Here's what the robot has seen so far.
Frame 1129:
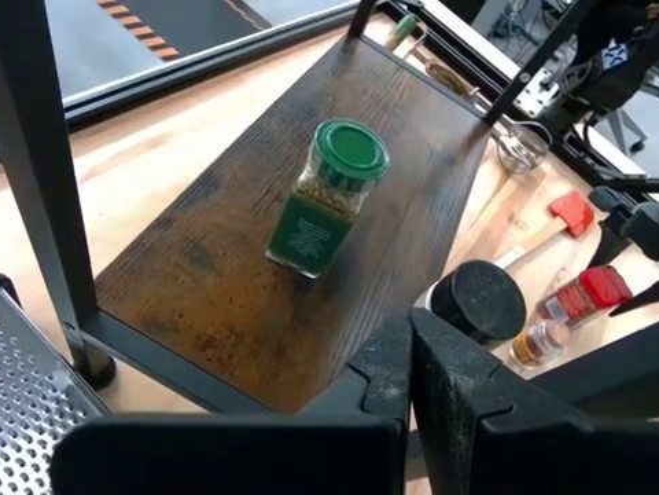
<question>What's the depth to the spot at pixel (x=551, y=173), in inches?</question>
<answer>Close to 27.5 in.</answer>
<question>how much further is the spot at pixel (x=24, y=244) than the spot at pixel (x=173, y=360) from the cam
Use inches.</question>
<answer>My estimate is 4.7 in.</answer>
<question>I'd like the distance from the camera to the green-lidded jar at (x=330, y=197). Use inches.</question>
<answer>The camera is 9.9 in from the green-lidded jar at (x=330, y=197).</answer>
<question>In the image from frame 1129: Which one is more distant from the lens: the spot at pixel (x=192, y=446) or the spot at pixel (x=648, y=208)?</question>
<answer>The spot at pixel (x=648, y=208) lies farther out.</answer>
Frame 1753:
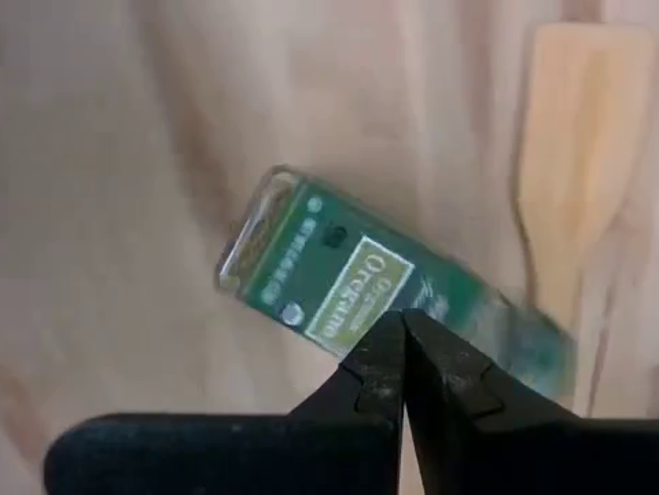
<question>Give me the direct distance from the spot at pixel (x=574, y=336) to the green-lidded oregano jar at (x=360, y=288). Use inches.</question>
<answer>Around 6.3 in, point to point.</answer>
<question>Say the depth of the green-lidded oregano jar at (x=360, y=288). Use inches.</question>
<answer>5.8 in or so.</answer>
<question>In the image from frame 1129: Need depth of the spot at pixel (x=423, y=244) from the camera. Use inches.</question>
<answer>I'd say 14.7 in.</answer>
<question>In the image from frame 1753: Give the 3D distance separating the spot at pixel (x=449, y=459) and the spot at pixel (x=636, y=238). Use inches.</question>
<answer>8.4 in or so.</answer>
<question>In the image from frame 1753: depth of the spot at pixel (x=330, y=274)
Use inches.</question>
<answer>It's 5.8 in away.</answer>
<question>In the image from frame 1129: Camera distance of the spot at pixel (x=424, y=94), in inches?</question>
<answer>The camera is 19.4 in from the spot at pixel (x=424, y=94).</answer>
